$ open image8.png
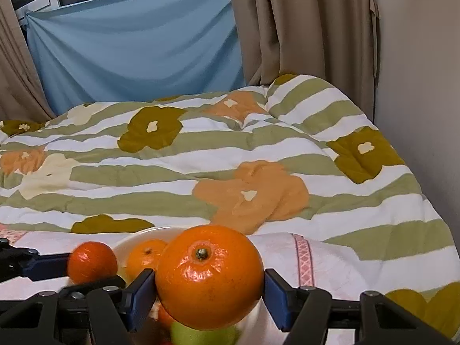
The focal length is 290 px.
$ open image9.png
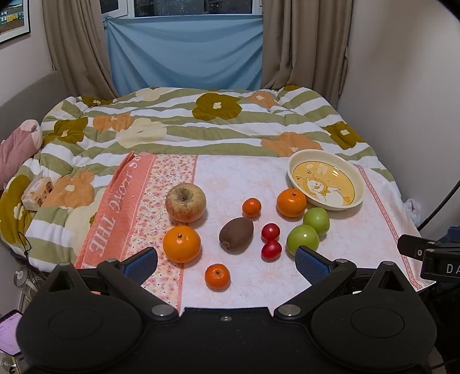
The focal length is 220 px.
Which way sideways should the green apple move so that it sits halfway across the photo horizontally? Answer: Left
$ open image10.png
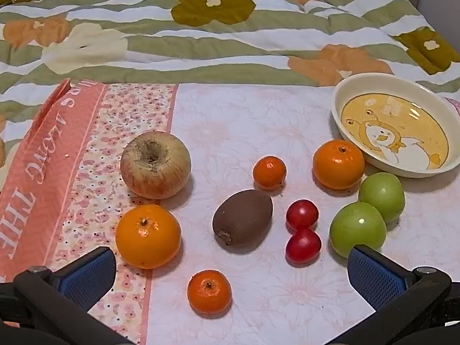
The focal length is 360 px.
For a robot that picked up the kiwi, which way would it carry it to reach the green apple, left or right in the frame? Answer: Right
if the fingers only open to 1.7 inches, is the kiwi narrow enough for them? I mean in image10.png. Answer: No
